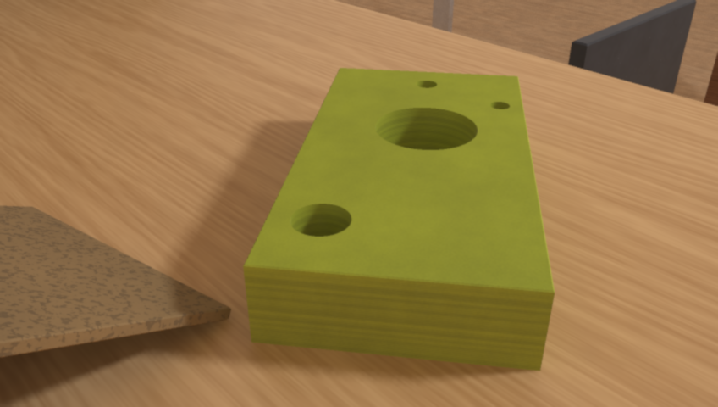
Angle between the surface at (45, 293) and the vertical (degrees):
62°
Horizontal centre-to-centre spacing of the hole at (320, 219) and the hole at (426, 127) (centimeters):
10 cm
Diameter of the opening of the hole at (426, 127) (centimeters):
5 cm
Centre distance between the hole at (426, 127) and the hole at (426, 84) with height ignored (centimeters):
6 cm
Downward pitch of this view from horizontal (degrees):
31°
